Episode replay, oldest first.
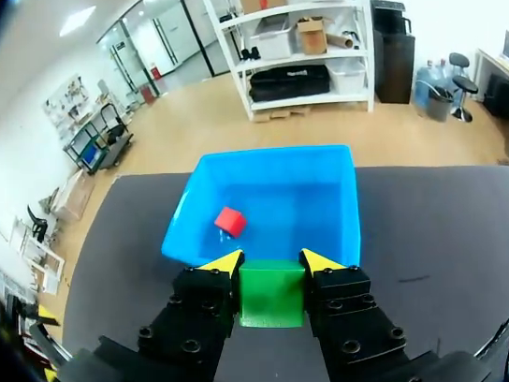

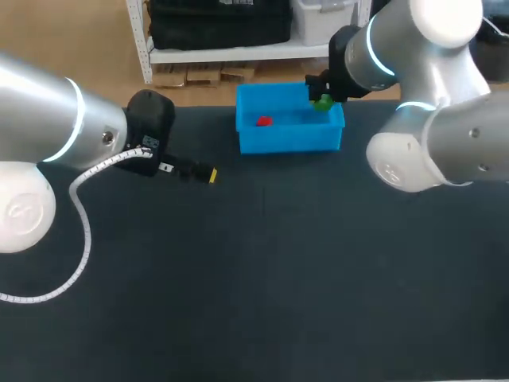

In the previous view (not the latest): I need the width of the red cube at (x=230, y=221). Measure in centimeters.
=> 3.9
